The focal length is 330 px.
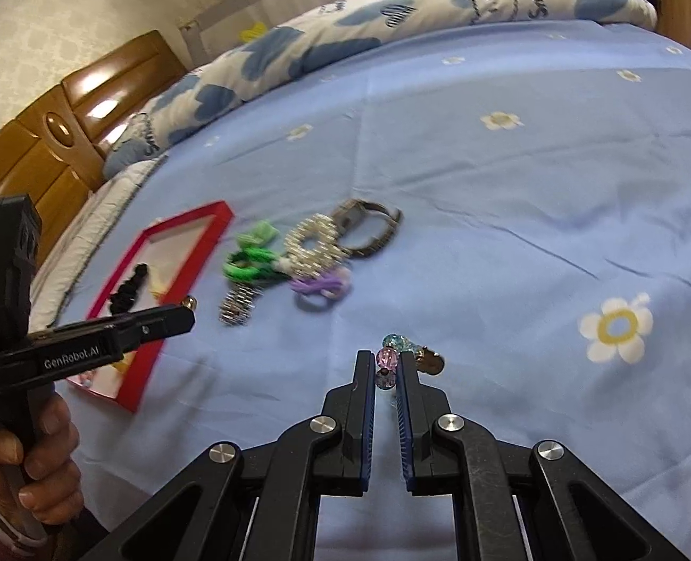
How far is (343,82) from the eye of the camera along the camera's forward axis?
636 millimetres

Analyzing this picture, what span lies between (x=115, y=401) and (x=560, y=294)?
361mm

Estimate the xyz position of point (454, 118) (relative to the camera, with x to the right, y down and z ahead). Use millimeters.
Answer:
(133, -206, 363)

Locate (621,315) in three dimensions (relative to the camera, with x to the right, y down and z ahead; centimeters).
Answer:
(15.3, 2.1, 13.5)

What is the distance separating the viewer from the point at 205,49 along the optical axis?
1381 mm

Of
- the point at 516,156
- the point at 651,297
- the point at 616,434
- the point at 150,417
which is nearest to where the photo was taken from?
the point at 616,434

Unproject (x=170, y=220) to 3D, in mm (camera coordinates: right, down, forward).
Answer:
(-277, -92, 457)

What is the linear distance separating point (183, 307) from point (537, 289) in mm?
232

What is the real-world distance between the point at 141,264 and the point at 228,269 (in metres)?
0.21

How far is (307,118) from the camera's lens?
547 millimetres

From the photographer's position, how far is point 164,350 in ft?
0.95

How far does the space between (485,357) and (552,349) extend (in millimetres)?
39

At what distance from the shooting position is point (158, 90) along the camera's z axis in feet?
4.11

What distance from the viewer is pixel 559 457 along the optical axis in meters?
0.06

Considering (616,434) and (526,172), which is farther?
(526,172)

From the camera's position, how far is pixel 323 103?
0.57 meters

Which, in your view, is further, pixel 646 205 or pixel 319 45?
pixel 319 45

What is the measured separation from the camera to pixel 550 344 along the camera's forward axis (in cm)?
15.3

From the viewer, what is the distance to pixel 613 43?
1.308ft

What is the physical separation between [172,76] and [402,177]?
173.8 cm

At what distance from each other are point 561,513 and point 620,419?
4.55 inches

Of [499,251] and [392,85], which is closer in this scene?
[499,251]

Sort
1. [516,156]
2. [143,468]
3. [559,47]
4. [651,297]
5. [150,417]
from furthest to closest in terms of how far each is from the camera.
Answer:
[559,47], [516,156], [150,417], [143,468], [651,297]
